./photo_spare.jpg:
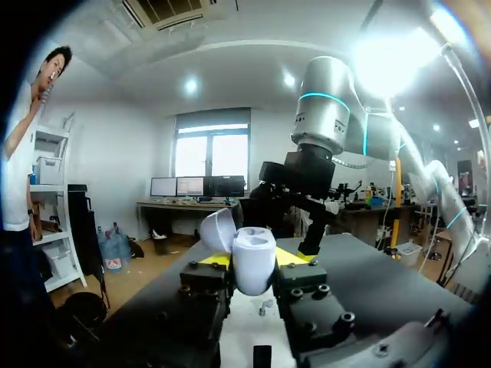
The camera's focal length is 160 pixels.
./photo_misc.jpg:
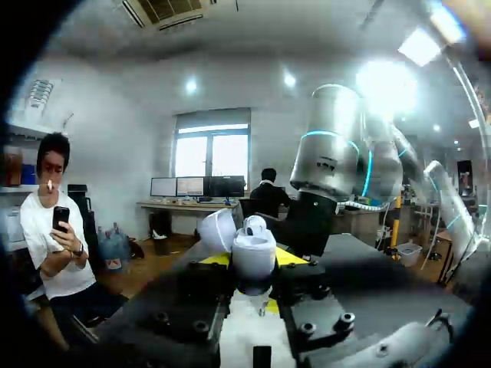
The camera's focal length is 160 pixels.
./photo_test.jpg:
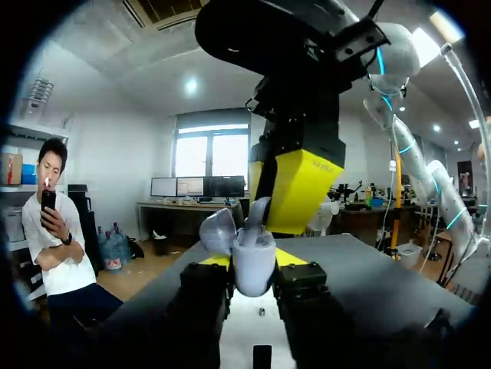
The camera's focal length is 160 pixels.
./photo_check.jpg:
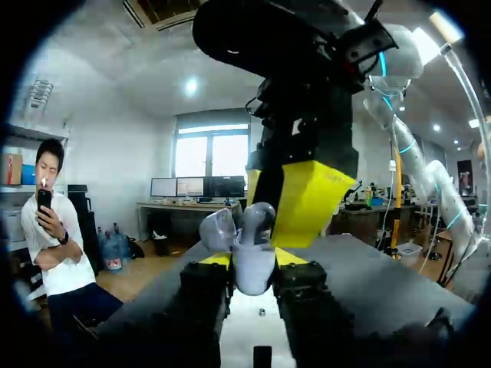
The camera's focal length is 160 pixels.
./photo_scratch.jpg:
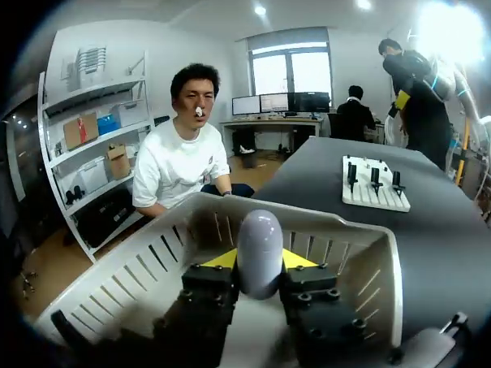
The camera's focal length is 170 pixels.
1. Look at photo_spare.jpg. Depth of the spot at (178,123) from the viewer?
305.0 cm.
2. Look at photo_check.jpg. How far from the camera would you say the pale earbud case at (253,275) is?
7.6 cm.
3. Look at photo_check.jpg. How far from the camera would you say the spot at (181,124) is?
304.9 cm.
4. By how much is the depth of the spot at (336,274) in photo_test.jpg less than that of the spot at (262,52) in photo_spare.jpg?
120.7 cm.
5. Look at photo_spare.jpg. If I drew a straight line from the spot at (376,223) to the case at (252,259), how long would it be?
174.0 cm.
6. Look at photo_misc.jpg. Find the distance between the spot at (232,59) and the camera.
166.3 cm.
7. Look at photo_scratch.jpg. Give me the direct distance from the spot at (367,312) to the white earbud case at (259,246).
12.5 cm.
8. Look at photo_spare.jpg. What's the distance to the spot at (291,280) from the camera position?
6.9 cm.
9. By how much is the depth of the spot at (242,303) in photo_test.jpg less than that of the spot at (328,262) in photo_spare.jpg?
16.5 cm.
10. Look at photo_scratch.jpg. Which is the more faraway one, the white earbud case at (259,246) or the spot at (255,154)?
The spot at (255,154).
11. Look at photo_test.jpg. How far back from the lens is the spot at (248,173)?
302.3 cm.
